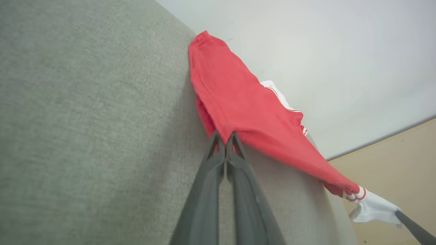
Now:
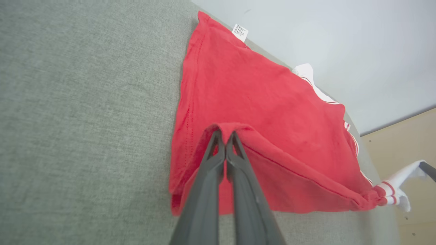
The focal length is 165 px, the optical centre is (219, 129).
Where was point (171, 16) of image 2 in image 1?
[164, 29]
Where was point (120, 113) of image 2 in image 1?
[109, 108]
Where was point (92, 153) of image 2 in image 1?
[75, 144]
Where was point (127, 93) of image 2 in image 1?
[118, 90]
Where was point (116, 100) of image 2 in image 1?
[106, 95]
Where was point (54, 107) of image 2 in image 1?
[40, 91]
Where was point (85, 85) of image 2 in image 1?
[76, 75]
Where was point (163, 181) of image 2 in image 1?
[148, 180]
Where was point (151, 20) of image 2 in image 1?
[146, 29]
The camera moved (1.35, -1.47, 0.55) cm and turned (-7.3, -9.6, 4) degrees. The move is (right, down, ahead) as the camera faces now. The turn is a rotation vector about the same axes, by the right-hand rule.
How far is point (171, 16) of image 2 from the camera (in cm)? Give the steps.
Match in image 1: (164, 29)
Lens distortion: small
Without the rotation = (164, 29) rotated by (7.3, 9.6, -4) degrees = (182, 7)
Parallax in x = 182 − 171 = 11 px
Pixels from centre = 182 − 219 = -37 px
Depth = (focal length × move right − pixels from centre × move ahead) / parallax = (165 × 1.35 − (-37) × 0.55) / 11 = (222.75 − (-20.35)) / 11 = 243.1 / 11 = 22.1 cm
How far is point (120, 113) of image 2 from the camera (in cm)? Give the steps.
Match in image 1: (109, 108)
Lens distortion: small
Without the rotation = (109, 108) rotated by (7.3, 9.6, -4) degrees = (142, 95)
Parallax in x = 142 − 120 = 22 px
Pixels from centre = 142 − 219 = -77 px
Depth = (focal length × move right − pixels from centre × move ahead) / parallax = (165 × 1.35 − (-77) × 0.55) / 22 = (222.75 − (-42.35)) / 22 = 265.1 / 22 = 12.1 cm
